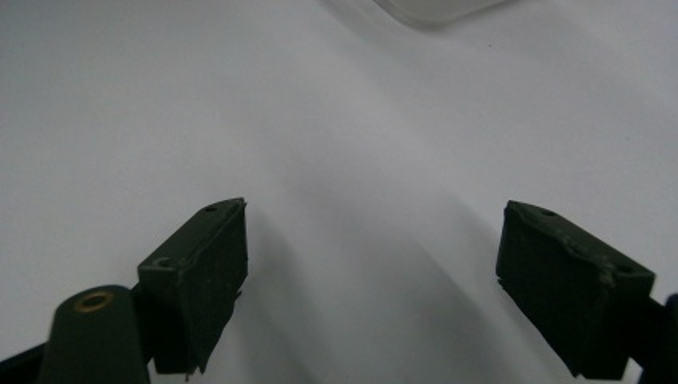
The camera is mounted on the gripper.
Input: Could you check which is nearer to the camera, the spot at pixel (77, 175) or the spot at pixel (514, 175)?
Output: the spot at pixel (77, 175)
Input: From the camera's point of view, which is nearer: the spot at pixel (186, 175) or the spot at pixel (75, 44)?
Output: the spot at pixel (186, 175)
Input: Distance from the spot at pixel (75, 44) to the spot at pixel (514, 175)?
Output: around 193 millimetres
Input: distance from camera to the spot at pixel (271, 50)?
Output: around 162 millimetres
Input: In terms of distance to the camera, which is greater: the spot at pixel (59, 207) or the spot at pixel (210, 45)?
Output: the spot at pixel (210, 45)
